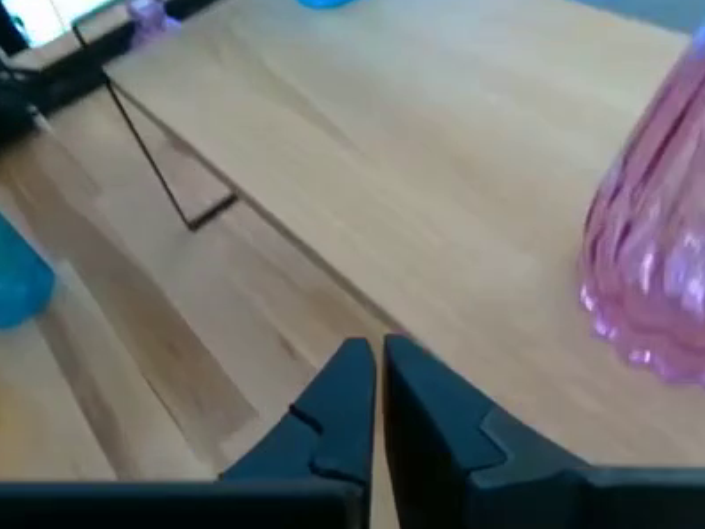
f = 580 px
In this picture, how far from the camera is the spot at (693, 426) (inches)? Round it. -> 6
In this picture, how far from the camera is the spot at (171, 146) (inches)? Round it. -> 21
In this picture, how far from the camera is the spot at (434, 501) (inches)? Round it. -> 3
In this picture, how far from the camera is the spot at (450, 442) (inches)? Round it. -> 3
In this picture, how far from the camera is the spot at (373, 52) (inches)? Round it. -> 12
